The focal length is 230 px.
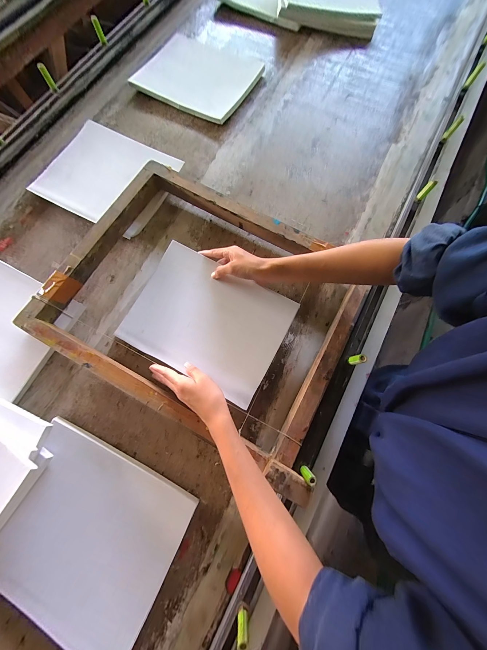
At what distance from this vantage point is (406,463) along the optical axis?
21.6cm

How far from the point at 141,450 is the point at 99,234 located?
39.2 centimetres

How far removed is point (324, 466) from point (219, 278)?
1.206 ft

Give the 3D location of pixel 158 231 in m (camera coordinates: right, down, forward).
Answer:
(-0.180, -0.198, 0.497)

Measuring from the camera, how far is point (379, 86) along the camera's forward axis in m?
0.615

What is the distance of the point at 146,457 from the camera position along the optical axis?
0.389m

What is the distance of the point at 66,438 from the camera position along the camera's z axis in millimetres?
379

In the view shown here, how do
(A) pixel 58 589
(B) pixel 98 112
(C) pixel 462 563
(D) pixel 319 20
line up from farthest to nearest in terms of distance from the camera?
(D) pixel 319 20 → (B) pixel 98 112 → (A) pixel 58 589 → (C) pixel 462 563

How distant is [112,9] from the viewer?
92.0 centimetres

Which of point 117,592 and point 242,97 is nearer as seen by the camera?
point 117,592

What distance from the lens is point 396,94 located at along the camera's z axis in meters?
0.604

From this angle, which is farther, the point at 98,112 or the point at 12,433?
the point at 98,112

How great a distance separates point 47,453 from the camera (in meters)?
0.371

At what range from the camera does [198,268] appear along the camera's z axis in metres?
0.438

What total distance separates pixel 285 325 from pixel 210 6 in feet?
3.234

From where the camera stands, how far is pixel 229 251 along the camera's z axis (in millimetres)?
414

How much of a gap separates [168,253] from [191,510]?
1.421 ft

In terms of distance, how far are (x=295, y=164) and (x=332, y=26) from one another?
498 millimetres

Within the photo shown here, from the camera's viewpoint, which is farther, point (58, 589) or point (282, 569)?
point (58, 589)

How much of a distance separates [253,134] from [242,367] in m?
0.556

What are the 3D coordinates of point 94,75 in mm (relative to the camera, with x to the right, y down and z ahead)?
(-383, -641, 605)

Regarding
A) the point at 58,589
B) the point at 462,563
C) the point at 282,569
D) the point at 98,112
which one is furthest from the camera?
the point at 98,112

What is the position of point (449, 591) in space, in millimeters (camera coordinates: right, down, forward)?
(127, 165, 145)
